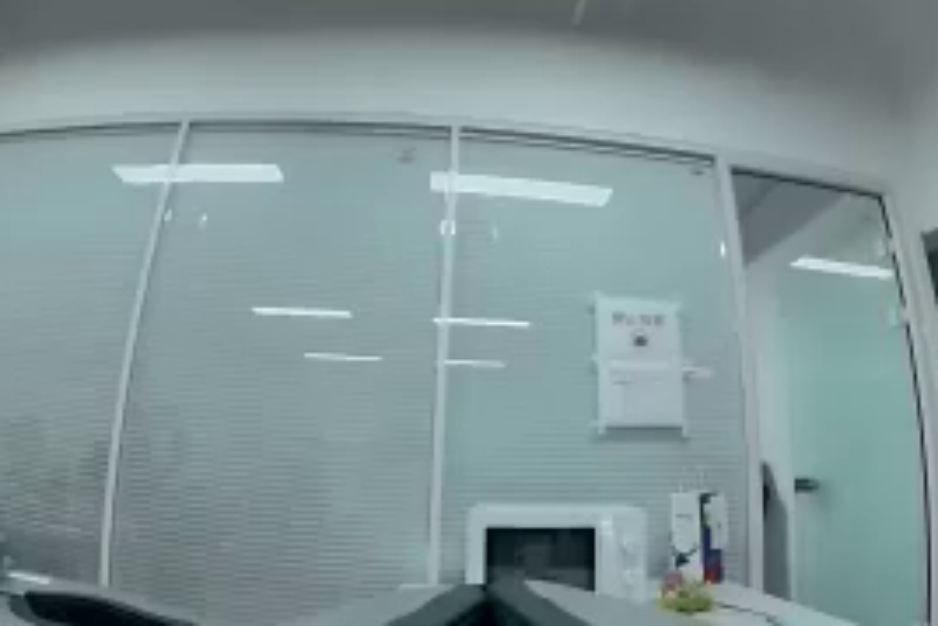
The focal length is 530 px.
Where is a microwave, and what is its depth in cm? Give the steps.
Pixel: (568, 543)
Endpoints: (467, 552), (642, 552)
Span in pixels = 642 - 467 = 175 px
Real span: about 41.8 cm
Distance = focal length * real span / span in pixels = 530 * 41.8 / 175 = 126.6 cm
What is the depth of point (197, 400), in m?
1.630
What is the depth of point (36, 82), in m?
1.916
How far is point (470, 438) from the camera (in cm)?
167.2
